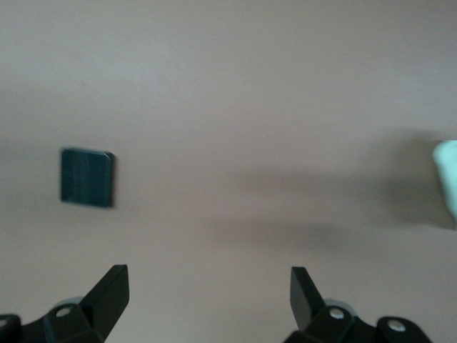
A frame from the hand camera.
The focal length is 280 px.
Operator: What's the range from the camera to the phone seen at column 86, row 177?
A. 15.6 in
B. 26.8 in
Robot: A.
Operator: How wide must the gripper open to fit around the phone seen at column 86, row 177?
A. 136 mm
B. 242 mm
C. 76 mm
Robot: C.
